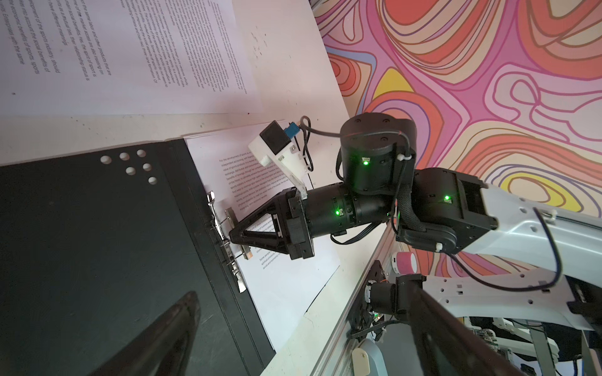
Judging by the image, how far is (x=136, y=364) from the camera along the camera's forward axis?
60 millimetres

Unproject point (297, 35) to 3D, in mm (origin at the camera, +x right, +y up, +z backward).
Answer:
(-15, 353, -536)

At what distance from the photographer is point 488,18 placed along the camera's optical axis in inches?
18.61

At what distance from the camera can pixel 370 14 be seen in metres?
0.60

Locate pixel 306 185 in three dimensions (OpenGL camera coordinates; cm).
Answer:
(0.4, -0.1, -27.9)

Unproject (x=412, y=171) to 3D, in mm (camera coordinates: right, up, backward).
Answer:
(112, 12, -216)

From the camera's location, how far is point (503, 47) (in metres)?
0.47

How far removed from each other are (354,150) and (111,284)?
0.26 metres

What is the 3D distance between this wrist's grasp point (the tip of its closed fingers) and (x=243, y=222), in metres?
0.20

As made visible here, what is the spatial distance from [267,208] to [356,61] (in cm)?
59.4

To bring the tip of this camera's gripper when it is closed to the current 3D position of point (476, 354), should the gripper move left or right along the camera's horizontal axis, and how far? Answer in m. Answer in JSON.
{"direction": "right", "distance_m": 0.051}

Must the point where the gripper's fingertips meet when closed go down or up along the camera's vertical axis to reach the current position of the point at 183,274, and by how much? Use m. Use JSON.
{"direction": "down", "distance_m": 0.046}

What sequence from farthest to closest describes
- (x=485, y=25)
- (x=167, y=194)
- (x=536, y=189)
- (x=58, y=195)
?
(x=536, y=189), (x=485, y=25), (x=167, y=194), (x=58, y=195)

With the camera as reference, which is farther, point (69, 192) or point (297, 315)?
point (297, 315)

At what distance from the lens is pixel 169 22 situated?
0.29 meters

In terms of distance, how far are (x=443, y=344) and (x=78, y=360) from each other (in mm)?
267

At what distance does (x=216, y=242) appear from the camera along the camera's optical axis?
275 mm

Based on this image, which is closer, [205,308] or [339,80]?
[205,308]

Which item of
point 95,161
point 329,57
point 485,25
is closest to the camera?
point 95,161

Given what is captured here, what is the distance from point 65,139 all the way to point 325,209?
262mm

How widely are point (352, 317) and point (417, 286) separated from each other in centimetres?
14.5

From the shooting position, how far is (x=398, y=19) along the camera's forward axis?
1.861 feet

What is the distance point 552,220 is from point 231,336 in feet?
1.26

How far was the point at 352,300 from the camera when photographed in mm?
467

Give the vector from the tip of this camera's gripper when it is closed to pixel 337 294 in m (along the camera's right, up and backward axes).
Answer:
(0.071, -0.160, -0.340)

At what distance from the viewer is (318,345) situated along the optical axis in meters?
0.37
